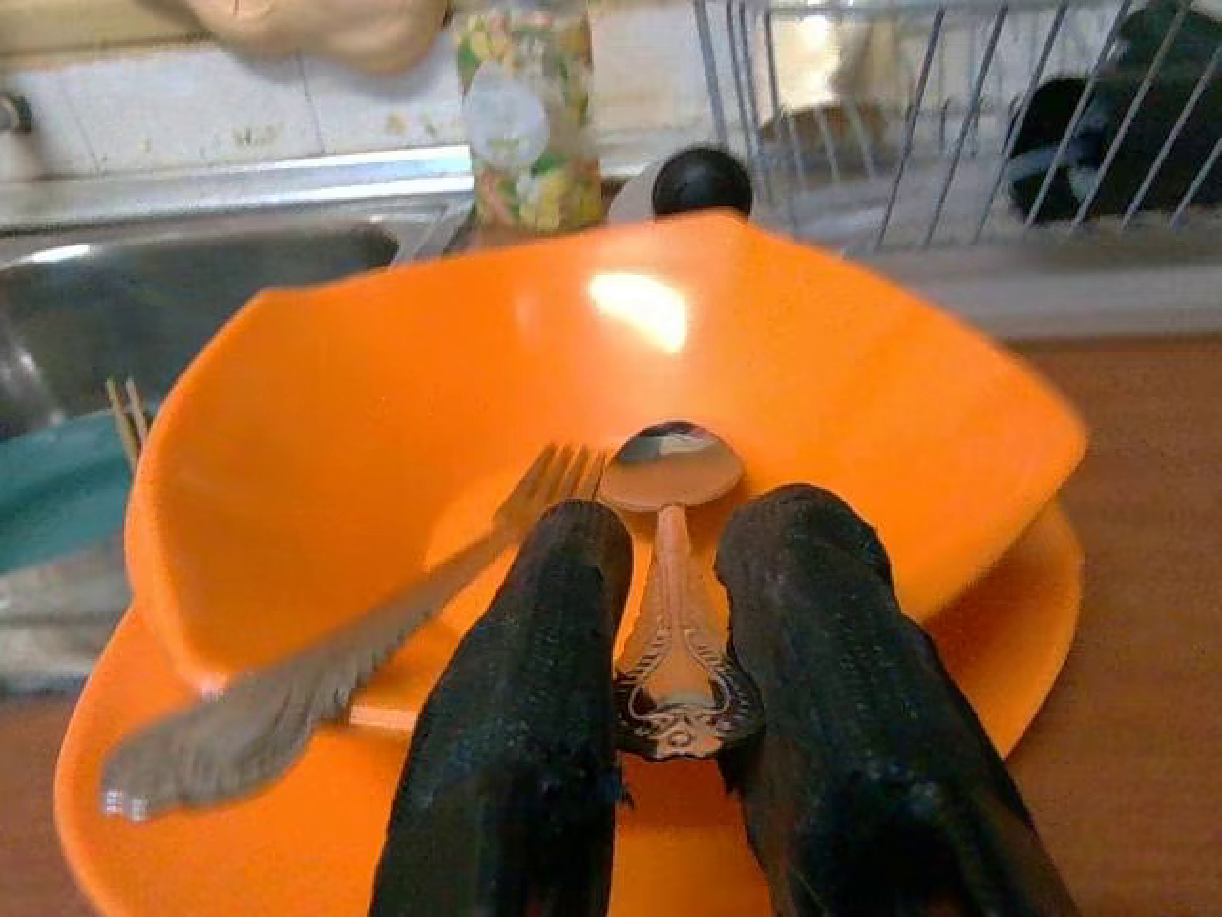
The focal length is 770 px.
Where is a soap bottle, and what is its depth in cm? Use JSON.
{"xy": [524, 48], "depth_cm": 43.2}
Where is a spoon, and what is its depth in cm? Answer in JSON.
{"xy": [684, 702], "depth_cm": 8.0}
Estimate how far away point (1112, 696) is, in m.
0.16
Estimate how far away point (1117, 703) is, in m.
0.16
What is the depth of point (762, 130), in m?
0.47
